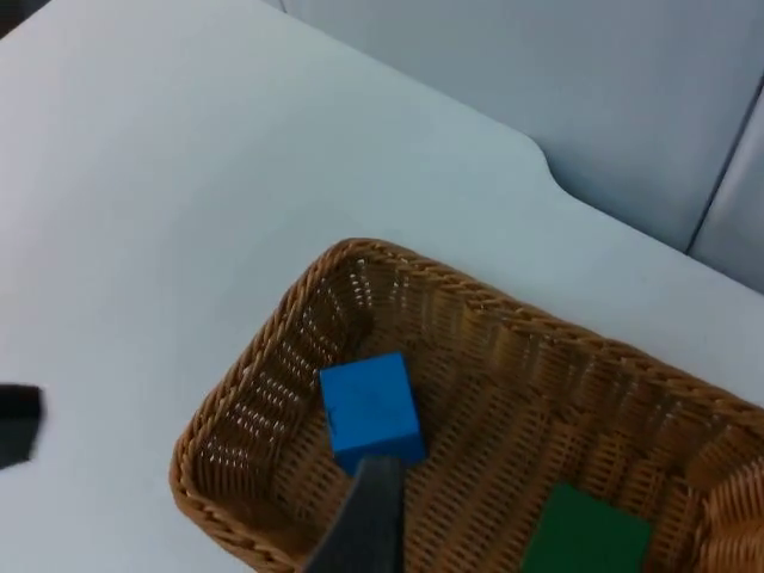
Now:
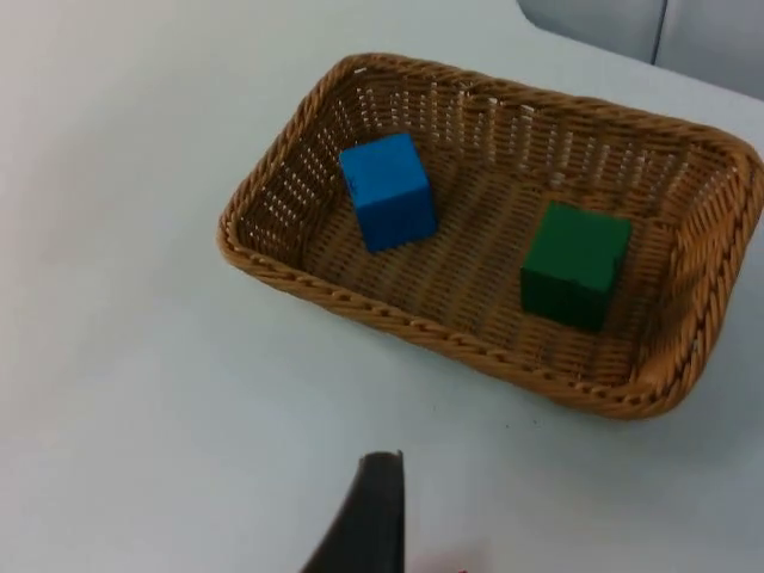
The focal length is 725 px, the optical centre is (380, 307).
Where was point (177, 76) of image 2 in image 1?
[159, 203]
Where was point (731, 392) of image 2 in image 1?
out of view
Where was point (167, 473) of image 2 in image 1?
out of view
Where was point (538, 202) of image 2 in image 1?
[546, 434]
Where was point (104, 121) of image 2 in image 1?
[74, 251]
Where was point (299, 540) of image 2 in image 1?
out of view
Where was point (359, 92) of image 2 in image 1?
[353, 278]
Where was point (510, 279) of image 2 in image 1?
[505, 537]
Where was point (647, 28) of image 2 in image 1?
[690, 210]
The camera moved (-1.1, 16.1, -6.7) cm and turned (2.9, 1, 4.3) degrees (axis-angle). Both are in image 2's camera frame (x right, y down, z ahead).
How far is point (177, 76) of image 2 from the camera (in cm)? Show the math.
In image 1: (159, 203)
Lens distortion: small
Corrected for the turn = (159, 203) rotated by (-2.9, -1, -4.3) degrees = (141, 257)
Shift in y = 257 - 76 = 181 px
Pixels from centre = 257 - 307 = -50 px
Depth = (focal length * move down - pixels from centre * move ahead) / shift = (725 * 16.1 - (-50) * (-6.7)) / 181 = (11672.5 - 335) / 181 = 11337.5 / 181 = 62.6 cm
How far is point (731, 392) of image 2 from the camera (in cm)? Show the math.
In image 1: out of view, so can't triangulate
Depth by eye ≈ 42.0 cm
